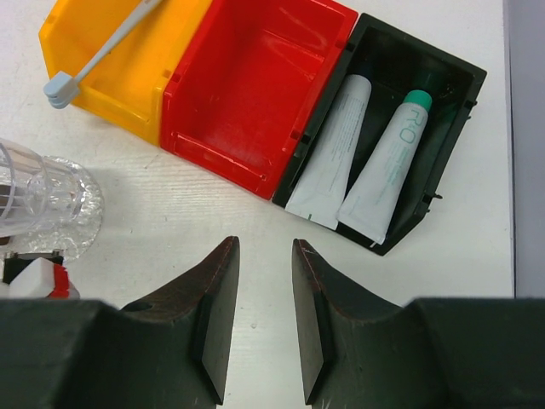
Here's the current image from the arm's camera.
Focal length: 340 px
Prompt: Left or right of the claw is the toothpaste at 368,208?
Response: right

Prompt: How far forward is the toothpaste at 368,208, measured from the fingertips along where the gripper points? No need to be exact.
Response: 11cm

